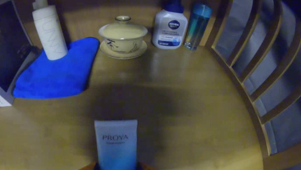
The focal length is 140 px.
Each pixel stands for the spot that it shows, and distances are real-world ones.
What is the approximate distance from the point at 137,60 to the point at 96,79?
89 millimetres

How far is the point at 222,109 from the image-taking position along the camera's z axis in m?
0.21

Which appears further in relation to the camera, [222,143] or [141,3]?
[141,3]

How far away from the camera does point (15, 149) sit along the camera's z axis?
0.10 meters

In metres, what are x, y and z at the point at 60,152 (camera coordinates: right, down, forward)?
(-0.104, 0.088, 0.121)

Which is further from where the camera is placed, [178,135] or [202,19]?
[202,19]

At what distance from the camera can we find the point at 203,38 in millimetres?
320

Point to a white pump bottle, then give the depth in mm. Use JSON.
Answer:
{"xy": [48, 29], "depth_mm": 184}

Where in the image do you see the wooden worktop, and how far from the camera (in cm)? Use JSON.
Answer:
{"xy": [189, 124], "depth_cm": 17.8}

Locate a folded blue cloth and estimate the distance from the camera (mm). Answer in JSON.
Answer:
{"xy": [57, 73], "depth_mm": 186}

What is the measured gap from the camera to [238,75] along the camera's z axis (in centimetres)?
24.1

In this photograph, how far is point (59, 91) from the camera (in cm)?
17.5

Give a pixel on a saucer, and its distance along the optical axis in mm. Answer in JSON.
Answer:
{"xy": [123, 55], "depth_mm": 244}

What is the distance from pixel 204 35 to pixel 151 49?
5.76 inches

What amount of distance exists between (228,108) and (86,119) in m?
0.22

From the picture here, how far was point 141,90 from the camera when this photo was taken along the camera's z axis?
8.14 inches

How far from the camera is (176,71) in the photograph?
25.1 cm

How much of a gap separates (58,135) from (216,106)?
234 mm

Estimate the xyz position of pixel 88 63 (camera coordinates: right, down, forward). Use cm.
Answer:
(-10.2, -4.4, 22.1)

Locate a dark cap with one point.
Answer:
(174, 6)

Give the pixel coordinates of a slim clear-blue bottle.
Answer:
[196,26]

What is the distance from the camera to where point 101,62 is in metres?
0.24

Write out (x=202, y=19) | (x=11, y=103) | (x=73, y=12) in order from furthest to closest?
(x=202, y=19)
(x=73, y=12)
(x=11, y=103)
